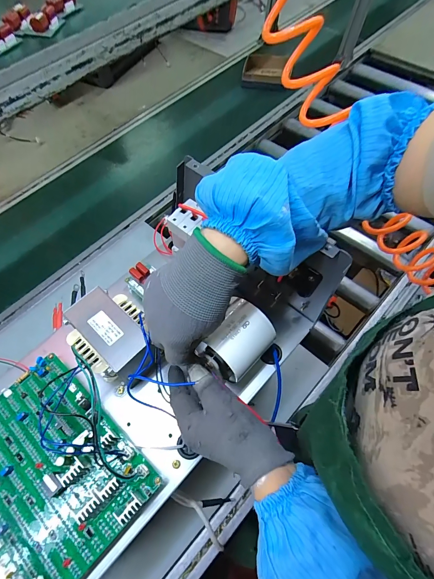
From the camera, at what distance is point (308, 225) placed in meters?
0.263

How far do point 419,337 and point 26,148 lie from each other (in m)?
1.175

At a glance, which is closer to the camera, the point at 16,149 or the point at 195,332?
the point at 195,332

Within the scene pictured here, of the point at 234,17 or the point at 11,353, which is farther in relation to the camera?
the point at 234,17

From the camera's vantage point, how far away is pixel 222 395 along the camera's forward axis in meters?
0.292

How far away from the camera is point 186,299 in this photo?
250 mm

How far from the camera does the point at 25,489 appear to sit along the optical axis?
273 mm

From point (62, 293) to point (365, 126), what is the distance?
2.226 ft

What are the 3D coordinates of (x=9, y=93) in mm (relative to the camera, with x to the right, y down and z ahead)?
(-324, -298, 442)

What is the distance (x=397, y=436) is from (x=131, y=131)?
42.64 inches

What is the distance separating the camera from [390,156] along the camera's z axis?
0.279m

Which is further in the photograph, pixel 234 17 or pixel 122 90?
pixel 234 17

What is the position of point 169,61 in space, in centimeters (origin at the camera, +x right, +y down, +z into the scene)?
(-19.9, -86.3, 118.8)

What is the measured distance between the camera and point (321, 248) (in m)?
0.305

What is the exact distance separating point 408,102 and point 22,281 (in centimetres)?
78.5

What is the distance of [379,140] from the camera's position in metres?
0.268

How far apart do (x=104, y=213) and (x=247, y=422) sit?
2.344 feet

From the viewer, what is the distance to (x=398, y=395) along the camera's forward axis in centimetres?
21.7

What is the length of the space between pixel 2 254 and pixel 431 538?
0.935m

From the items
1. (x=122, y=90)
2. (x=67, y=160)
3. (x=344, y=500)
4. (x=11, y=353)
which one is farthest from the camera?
(x=122, y=90)

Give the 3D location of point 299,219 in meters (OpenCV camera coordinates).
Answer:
(0.066, -0.056, 0.261)

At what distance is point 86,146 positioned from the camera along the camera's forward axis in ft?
3.121

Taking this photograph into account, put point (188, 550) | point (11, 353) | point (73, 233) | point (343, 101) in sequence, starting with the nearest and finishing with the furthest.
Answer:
point (188, 550)
point (11, 353)
point (73, 233)
point (343, 101)
